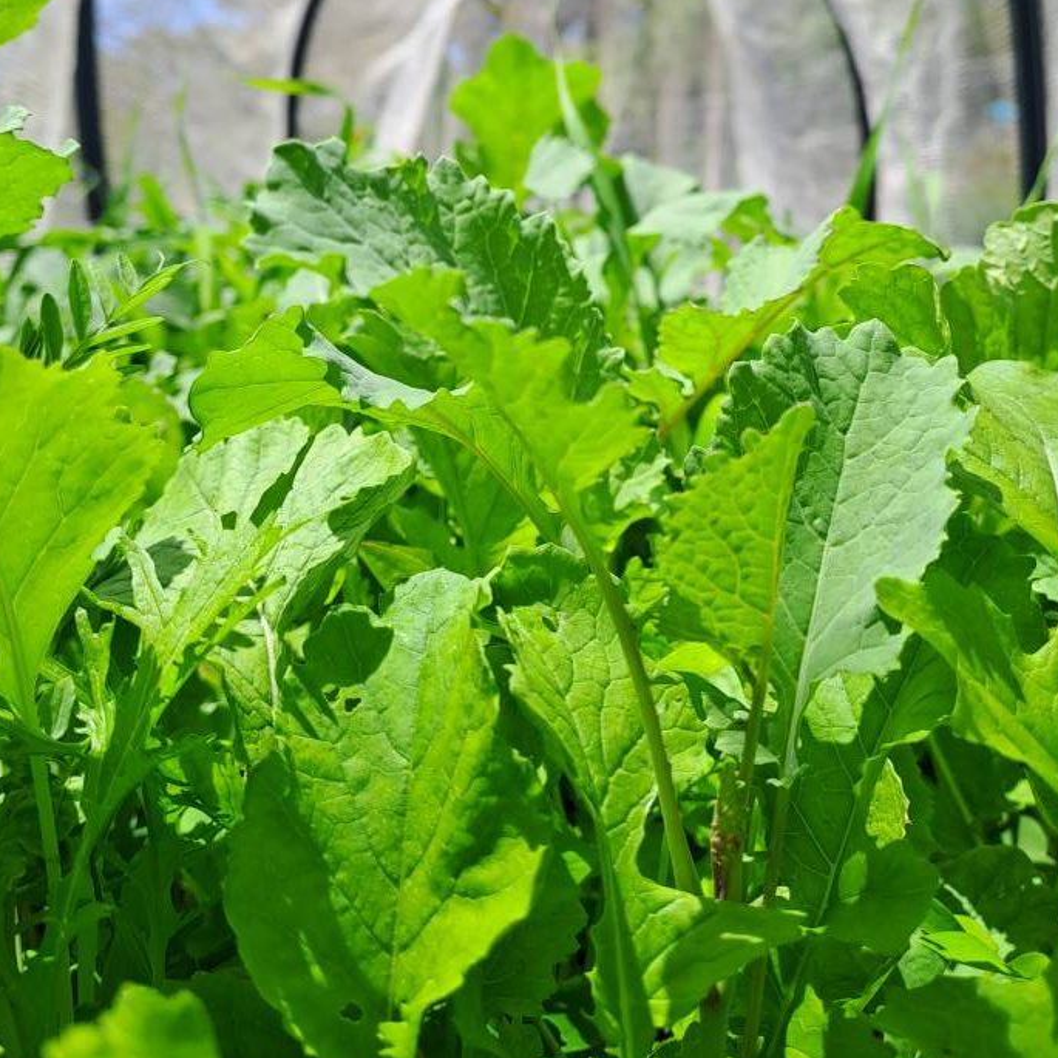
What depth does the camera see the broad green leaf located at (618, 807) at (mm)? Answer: Roughly 431 millimeters
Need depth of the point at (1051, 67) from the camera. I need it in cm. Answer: Roughly 191.2 centimeters
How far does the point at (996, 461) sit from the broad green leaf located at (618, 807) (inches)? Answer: Roughly 5.0 inches
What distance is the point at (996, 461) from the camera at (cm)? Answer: Roughly 45.3 centimeters
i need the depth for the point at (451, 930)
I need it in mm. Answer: Roughly 421 millimeters
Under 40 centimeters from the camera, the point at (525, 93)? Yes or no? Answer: No
